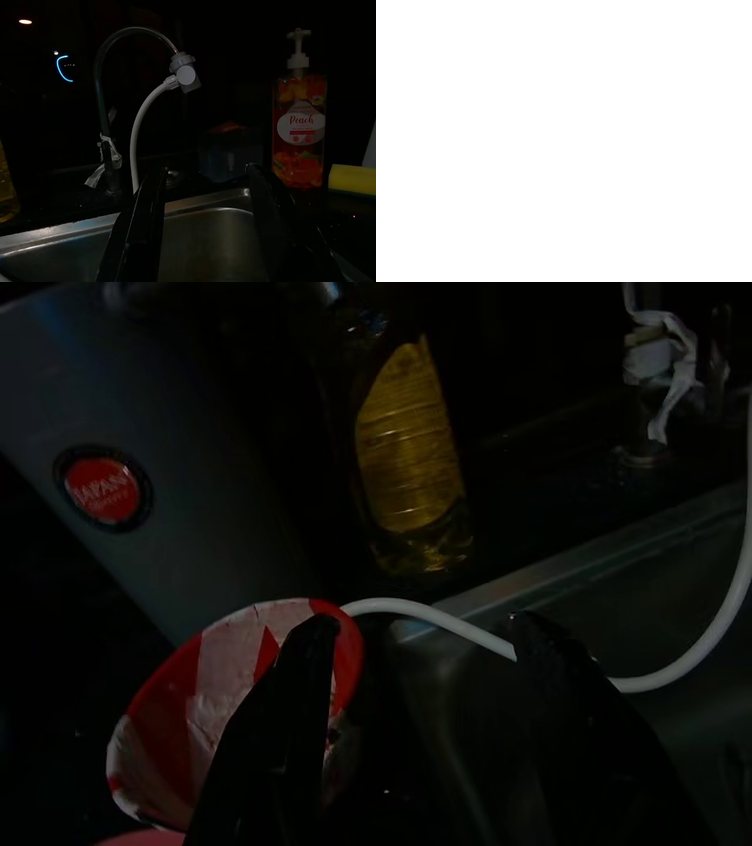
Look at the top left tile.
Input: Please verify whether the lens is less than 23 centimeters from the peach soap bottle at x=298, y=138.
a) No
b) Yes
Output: a
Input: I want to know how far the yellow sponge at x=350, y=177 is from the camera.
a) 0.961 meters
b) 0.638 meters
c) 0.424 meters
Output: c
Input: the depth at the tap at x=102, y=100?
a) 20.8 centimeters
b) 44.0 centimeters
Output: b
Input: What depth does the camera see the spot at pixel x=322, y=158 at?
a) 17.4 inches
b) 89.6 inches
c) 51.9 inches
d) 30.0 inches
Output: a
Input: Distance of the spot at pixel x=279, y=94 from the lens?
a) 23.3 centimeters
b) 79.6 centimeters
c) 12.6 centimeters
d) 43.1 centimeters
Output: d
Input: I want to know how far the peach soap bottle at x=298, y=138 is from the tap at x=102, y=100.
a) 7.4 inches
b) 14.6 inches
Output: b
